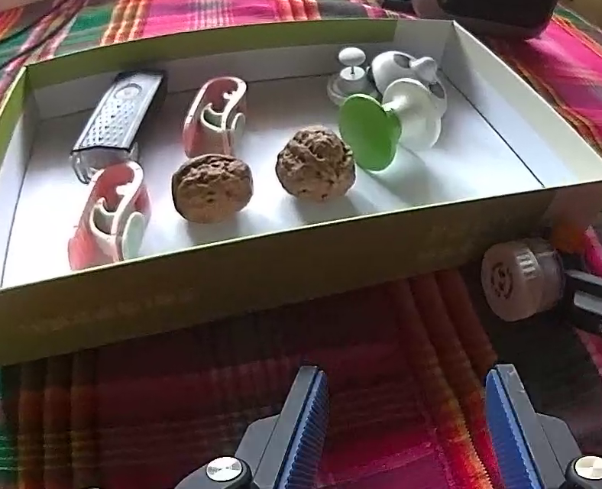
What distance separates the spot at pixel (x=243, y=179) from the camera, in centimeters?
16.3 centimeters, roughly.
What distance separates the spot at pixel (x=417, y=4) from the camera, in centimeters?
31.3 centimeters, roughly.
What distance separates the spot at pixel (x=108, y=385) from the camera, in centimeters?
13.3 centimeters, roughly.
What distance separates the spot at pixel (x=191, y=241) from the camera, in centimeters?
16.8 centimeters, roughly.
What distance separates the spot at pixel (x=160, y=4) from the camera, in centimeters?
33.2 centimeters, roughly.
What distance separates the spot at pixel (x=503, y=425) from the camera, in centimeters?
8.9 centimeters, roughly.
